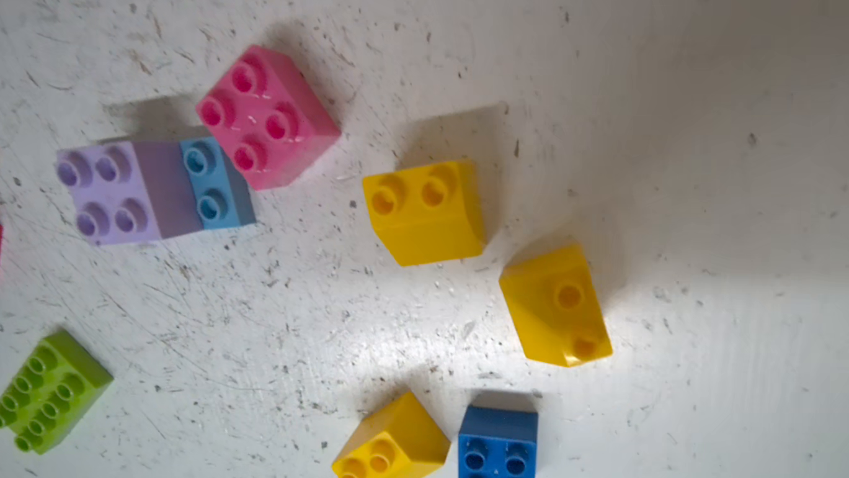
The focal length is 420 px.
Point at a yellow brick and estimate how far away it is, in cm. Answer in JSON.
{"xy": [421, 203], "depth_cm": 12.8}
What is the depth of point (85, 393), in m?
0.199
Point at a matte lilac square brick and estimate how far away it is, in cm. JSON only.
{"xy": [128, 182], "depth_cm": 14.4}
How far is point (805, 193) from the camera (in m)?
0.142
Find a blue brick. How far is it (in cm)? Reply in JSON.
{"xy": [495, 441], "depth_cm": 16.5}
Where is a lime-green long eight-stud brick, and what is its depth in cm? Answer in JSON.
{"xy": [57, 384], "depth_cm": 19.6}
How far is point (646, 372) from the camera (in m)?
0.168
